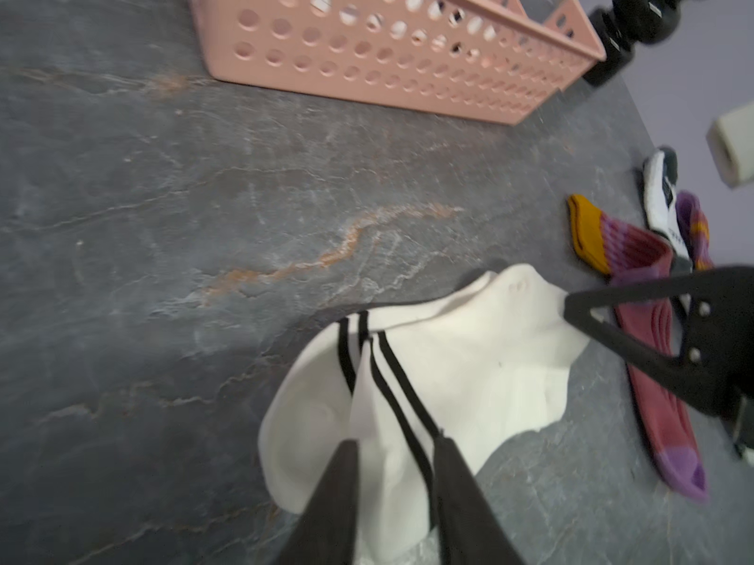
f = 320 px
Relative to the jaws, the side-to-side position of the pink basket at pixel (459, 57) is 4 cm to the right.
Projected onto the approach axis, the distance from the fingertips to the pink basket comes to 18 cm.
